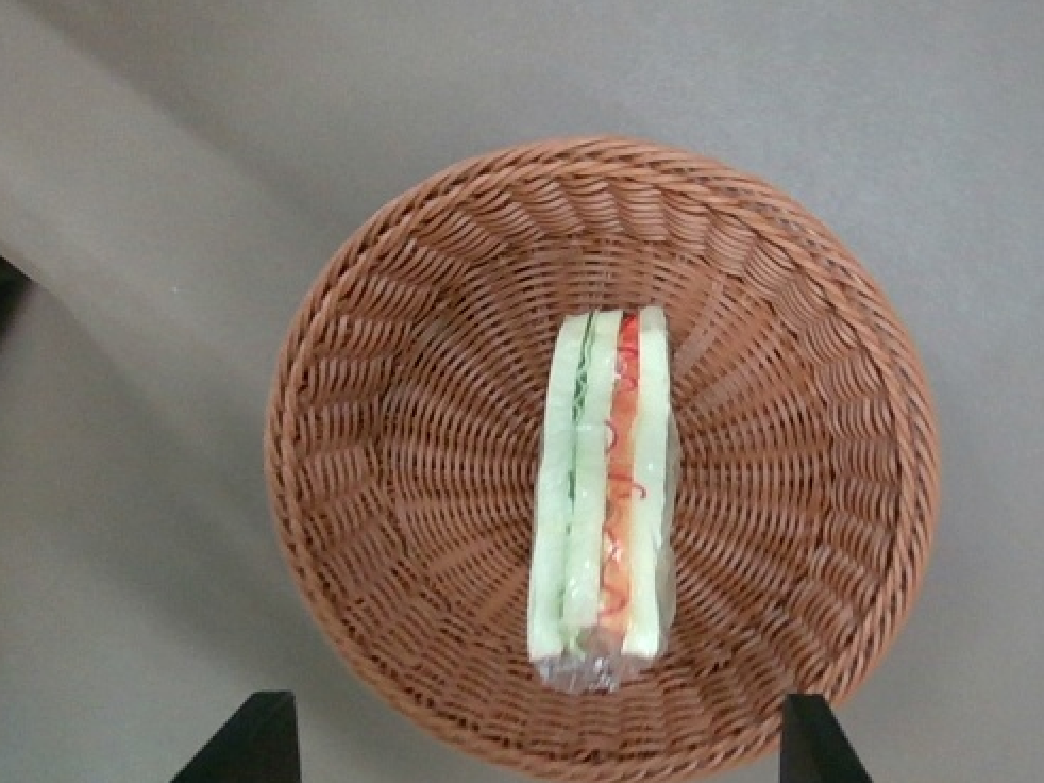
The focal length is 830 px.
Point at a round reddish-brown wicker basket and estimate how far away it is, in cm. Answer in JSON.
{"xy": [415, 360], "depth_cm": 39.5}
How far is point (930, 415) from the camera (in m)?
0.326
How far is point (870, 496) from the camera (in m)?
0.359
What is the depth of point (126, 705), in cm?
48.1
